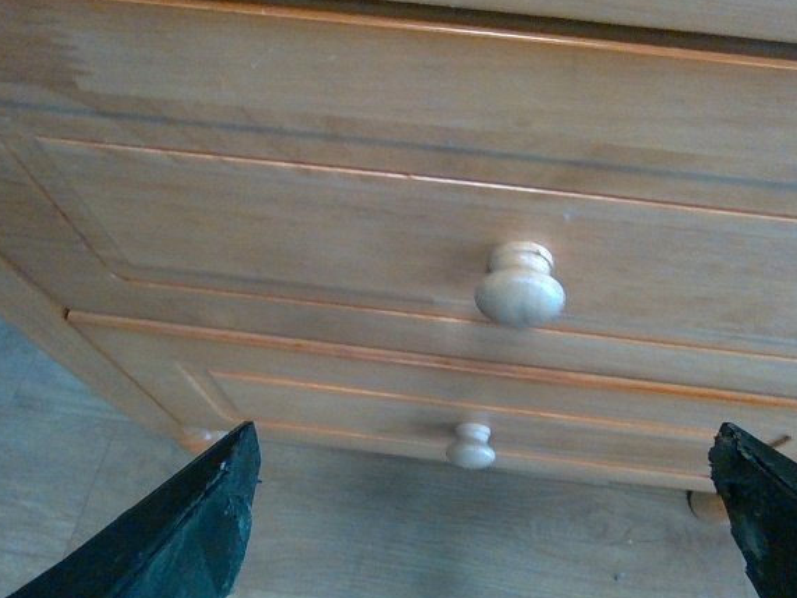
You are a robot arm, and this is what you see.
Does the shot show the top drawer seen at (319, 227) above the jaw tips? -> Yes.
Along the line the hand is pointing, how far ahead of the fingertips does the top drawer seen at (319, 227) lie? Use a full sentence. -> The gripper's remaining advance to be level with the top drawer seen at (319, 227) is 8cm.
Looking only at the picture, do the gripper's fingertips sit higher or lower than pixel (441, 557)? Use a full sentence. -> The gripper's fingertips are higher in the picture.
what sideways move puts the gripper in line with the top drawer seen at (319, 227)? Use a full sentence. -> Lining my fingers up with the top drawer seen at (319, 227) takes a sideways move of 4cm to the left.
